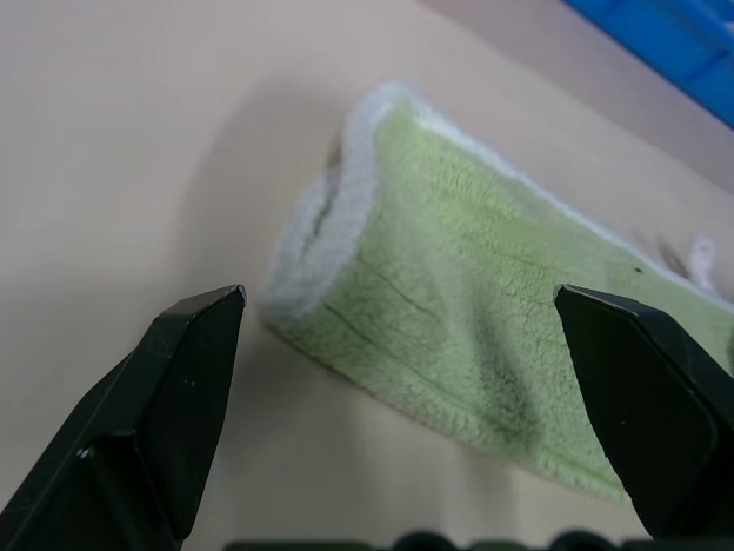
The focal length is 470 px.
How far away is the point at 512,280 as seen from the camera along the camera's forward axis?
5.90 inches

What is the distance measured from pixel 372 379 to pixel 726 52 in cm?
50.9

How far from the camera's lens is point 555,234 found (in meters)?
0.176

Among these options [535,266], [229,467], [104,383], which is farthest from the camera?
[535,266]

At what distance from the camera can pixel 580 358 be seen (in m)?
0.095

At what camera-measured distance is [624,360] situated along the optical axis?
7.9cm

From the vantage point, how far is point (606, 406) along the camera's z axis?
8.4 cm

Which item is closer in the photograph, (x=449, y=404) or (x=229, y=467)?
(x=229, y=467)

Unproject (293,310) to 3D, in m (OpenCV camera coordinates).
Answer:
(-0.018, 0.008, 0.112)

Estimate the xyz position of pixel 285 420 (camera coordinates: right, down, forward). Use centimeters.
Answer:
(-1.8, 3.2, 10.2)

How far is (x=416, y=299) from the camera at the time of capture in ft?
0.410

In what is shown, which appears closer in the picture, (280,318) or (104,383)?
(104,383)

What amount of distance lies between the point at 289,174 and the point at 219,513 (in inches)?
3.56

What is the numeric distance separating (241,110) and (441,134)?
0.077 meters

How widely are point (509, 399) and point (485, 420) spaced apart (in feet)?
0.033

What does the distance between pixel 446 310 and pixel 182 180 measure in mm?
79

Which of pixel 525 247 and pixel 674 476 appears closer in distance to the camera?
pixel 674 476

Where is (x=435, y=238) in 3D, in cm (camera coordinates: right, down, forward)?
(2.1, -1.1, 14.4)

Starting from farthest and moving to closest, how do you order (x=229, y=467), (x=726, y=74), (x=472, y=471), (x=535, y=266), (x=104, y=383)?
(x=726, y=74)
(x=535, y=266)
(x=472, y=471)
(x=229, y=467)
(x=104, y=383)

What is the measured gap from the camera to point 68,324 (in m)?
0.092

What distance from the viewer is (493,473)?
0.122 m

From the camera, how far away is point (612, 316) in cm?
8.3

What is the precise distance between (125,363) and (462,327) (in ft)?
0.289
